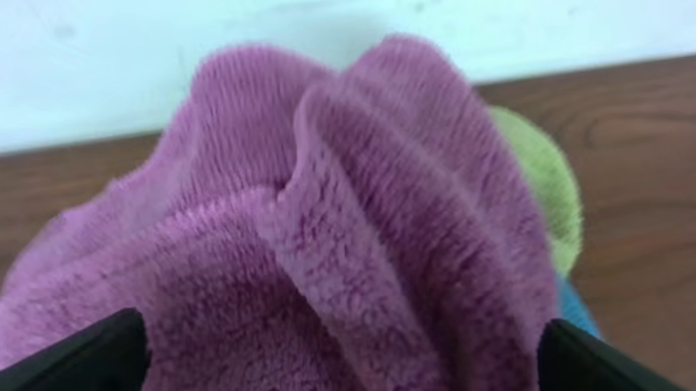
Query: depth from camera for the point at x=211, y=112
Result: 4.7 inches
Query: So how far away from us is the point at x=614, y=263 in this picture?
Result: 9.0 inches
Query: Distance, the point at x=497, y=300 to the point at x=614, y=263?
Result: 6.6 inches
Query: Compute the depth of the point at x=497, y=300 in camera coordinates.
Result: 3.9 inches
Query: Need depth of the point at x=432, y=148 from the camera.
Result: 5.0 inches
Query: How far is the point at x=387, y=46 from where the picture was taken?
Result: 6.1 inches
